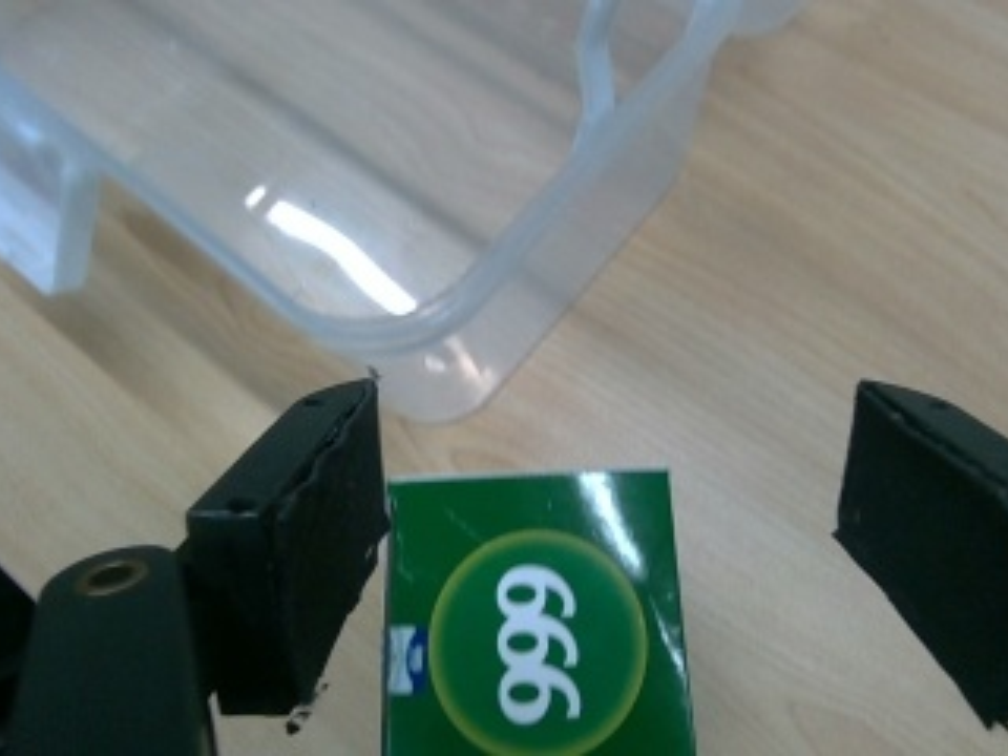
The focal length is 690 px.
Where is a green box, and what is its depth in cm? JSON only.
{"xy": [533, 669], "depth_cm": 16.3}
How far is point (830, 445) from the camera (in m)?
0.263
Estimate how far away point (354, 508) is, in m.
0.085
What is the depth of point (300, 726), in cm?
23.0
